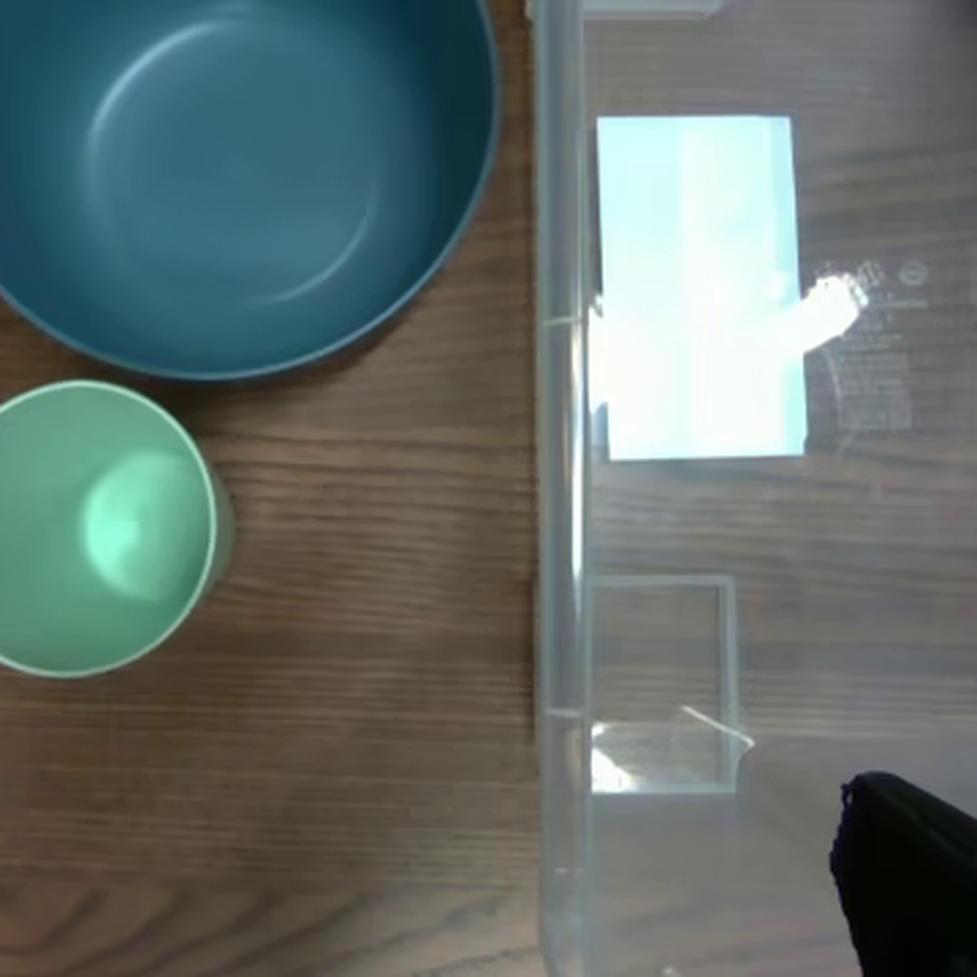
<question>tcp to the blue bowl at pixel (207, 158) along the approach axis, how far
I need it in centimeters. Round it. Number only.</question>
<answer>27</answer>
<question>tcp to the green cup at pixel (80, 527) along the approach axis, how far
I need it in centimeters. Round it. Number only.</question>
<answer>20</answer>
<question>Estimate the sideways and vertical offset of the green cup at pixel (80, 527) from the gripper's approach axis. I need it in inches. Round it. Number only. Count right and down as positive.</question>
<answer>[-5, 3]</answer>
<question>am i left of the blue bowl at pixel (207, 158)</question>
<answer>No.</answer>
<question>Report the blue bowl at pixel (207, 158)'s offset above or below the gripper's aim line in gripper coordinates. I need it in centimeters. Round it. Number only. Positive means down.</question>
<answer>-4</answer>
